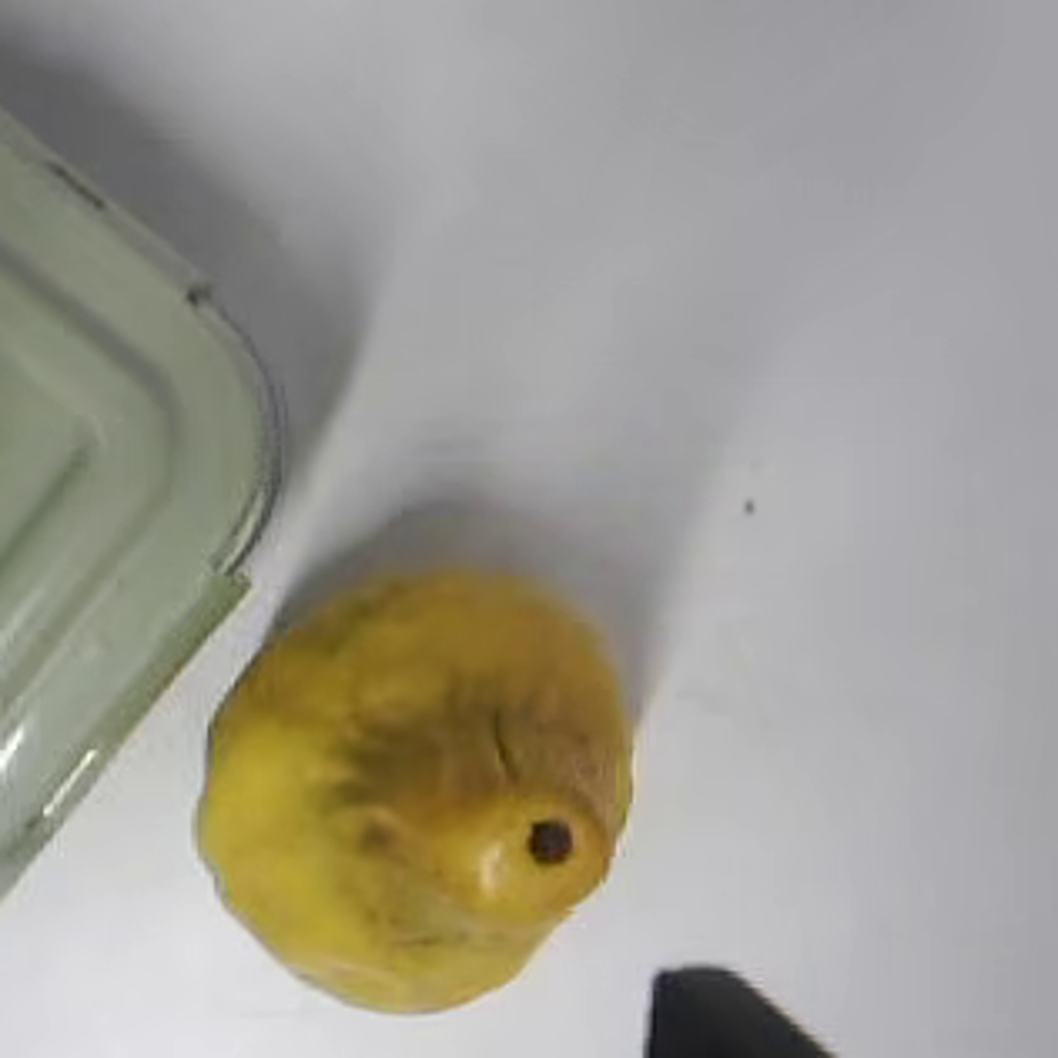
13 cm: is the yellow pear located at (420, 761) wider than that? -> No
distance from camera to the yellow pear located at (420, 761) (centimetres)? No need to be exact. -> 25 cm
